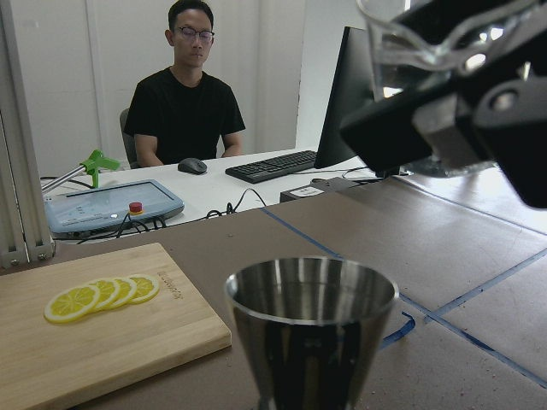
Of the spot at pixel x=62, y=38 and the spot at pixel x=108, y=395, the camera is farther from the spot at pixel x=62, y=38.
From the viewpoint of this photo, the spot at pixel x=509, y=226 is 30.4 inches away.
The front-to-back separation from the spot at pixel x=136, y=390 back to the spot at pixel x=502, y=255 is 11.5 inches.
